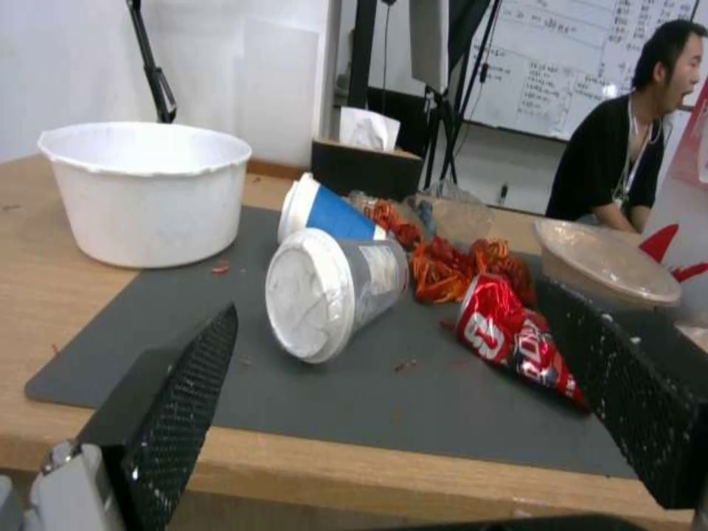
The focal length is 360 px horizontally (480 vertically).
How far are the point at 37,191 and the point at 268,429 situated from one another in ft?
1.734

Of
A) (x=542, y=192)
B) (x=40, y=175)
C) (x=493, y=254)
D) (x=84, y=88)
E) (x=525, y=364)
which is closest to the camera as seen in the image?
(x=525, y=364)

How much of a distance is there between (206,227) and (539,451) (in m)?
0.380

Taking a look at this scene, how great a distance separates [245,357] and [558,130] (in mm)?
2848

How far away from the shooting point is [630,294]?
389 mm

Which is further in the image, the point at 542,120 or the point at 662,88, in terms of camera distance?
the point at 542,120

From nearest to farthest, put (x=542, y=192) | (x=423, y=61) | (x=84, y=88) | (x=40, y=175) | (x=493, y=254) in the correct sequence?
1. (x=493, y=254)
2. (x=40, y=175)
3. (x=84, y=88)
4. (x=423, y=61)
5. (x=542, y=192)

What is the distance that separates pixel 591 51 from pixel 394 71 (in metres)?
1.332

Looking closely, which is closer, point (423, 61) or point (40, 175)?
point (40, 175)

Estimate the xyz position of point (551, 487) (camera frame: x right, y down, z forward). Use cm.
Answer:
(14.2, 11.8, 25.6)

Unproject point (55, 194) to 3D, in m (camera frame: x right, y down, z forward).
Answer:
(-0.451, -0.085, 0.536)

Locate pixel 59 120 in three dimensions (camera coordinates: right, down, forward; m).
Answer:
(-0.667, -0.252, 0.803)

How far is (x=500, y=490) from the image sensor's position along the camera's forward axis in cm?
24.8

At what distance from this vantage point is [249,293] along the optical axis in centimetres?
40.1

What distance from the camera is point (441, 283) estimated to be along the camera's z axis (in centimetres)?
43.1

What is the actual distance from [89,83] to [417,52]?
117.6 cm

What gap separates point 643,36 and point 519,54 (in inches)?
32.81

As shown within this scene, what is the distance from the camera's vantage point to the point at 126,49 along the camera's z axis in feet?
2.508

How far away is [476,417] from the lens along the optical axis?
303mm

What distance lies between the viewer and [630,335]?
0.083 metres

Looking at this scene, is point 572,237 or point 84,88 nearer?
point 572,237

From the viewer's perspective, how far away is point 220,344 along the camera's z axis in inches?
4.14

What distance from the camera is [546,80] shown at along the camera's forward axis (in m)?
2.454
